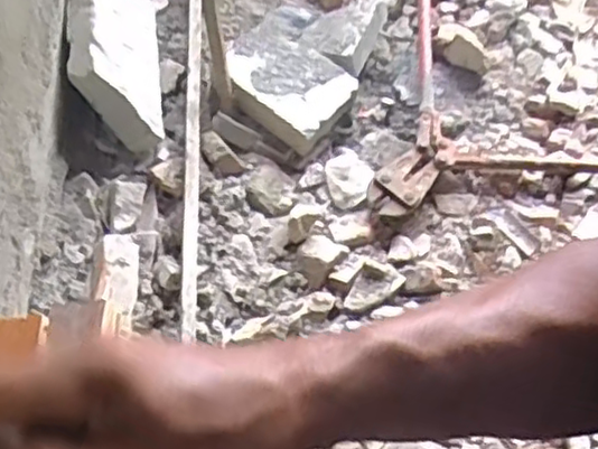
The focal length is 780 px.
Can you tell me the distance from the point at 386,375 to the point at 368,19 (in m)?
1.513

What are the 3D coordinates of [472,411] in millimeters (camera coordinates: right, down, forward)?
(71, 77, 320)

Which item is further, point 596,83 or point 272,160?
point 596,83

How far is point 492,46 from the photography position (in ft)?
5.855

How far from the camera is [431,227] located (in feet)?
5.047

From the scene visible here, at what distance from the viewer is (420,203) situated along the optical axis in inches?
60.85

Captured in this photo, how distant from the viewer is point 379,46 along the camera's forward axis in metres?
1.747

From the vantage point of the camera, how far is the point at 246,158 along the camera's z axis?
1609 mm

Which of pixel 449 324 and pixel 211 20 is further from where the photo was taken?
pixel 211 20

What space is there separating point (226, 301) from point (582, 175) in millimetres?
775

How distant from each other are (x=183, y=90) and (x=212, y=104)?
7.3cm

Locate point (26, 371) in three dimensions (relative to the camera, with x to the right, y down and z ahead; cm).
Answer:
(-8.4, 4.6, 24.0)

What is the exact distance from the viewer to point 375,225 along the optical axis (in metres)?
1.542

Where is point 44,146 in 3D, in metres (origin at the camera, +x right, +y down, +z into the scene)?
(-0.453, -0.139, 1.398)

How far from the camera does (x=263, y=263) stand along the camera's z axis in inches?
58.73

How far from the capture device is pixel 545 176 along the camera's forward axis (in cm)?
159.8

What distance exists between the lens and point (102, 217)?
1497mm

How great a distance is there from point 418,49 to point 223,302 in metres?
0.748

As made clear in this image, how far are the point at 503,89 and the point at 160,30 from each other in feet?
2.545

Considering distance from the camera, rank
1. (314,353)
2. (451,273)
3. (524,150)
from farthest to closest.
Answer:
(524,150) > (451,273) > (314,353)

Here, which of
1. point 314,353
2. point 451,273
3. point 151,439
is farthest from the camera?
point 451,273

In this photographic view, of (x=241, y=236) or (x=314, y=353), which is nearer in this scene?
(x=314, y=353)

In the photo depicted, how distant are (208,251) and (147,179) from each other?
0.647 ft
